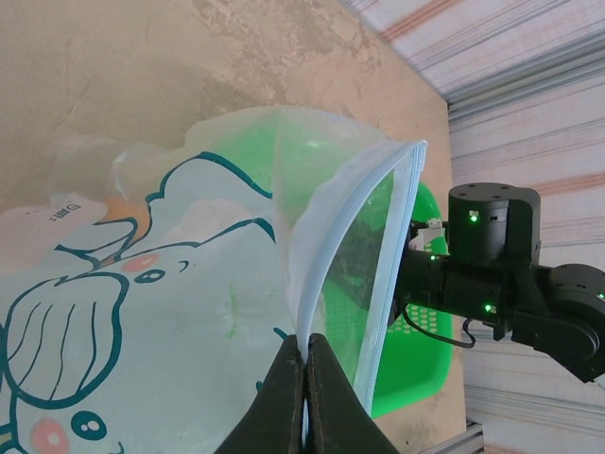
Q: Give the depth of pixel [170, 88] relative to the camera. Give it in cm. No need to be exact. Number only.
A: 36
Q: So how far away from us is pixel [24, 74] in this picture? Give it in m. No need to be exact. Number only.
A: 0.27
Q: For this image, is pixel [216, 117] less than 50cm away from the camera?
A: yes
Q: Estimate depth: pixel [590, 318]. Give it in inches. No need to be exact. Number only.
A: 11
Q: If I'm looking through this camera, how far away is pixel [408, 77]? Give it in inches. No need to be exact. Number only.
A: 29
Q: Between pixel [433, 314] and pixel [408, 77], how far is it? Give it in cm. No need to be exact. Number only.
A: 49
